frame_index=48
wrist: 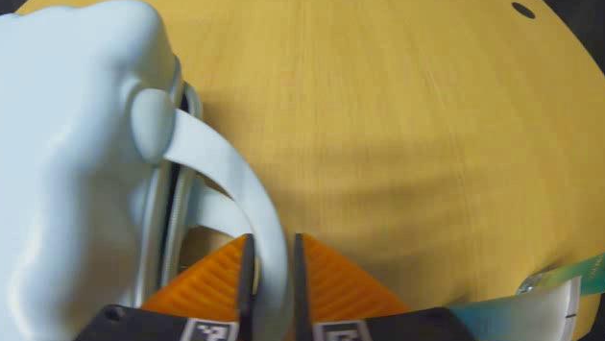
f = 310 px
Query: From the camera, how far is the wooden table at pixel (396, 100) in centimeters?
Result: 29.7 centimeters
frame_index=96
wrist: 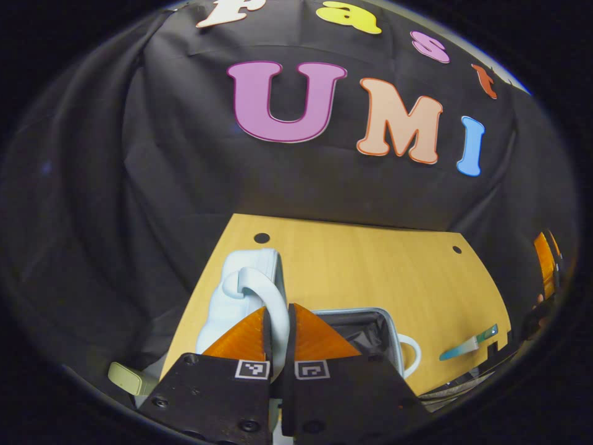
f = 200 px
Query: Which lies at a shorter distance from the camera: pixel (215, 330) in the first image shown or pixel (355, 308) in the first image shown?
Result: pixel (215, 330) in the first image shown
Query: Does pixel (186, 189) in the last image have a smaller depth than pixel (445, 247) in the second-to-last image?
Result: no
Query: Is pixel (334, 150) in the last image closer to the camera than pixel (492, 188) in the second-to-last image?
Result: no
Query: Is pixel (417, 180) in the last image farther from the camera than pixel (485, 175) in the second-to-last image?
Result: yes
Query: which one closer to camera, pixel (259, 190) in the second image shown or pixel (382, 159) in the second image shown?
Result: pixel (382, 159) in the second image shown
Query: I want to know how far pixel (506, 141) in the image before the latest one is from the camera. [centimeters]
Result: 28.7 centimeters
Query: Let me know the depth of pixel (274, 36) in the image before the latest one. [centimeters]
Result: 32.4 centimeters
